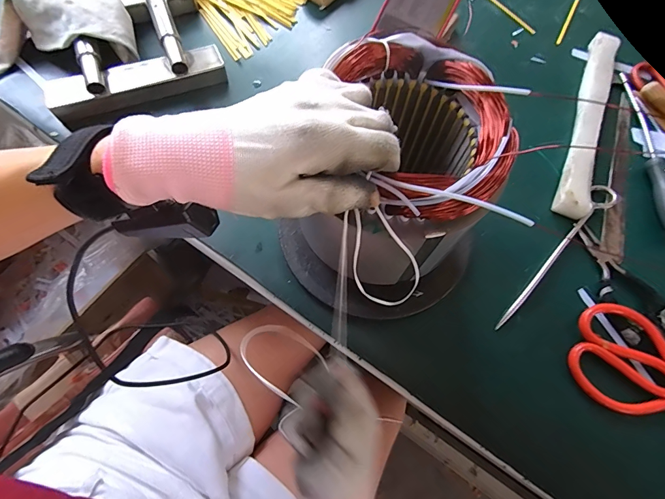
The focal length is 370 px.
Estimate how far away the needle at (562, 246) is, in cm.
39.1
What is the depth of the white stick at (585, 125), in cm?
45.8
